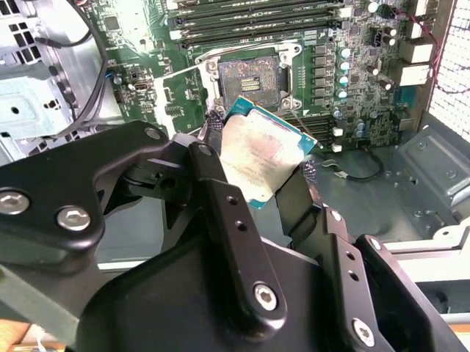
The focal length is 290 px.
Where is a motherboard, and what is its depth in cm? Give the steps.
Pixel: (333, 66)
Opposite edges: (112, 75), (427, 75)
Size in the image = 427 - 112 = 315 px
Real size: about 29.9 cm
Distance = focal length * real size / size in the image = 290 * 29.9 / 315 = 27.5 cm
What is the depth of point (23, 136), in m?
0.244
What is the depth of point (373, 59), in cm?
28.0
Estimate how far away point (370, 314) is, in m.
0.073
